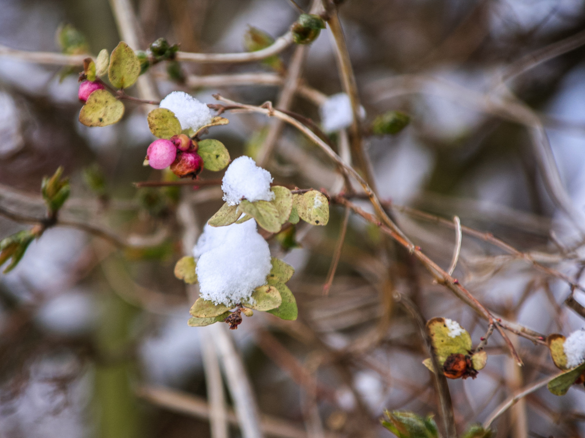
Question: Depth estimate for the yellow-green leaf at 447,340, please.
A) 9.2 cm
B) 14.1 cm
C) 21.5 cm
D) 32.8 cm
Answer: B

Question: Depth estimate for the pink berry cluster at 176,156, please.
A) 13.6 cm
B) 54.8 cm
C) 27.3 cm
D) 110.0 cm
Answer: A

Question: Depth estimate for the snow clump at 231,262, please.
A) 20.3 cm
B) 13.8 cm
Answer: B

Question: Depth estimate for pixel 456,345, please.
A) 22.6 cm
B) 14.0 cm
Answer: B

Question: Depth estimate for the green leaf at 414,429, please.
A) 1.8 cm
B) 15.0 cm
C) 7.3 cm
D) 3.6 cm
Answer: B

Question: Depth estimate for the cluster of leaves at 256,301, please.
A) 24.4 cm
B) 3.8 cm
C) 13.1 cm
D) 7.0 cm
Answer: C

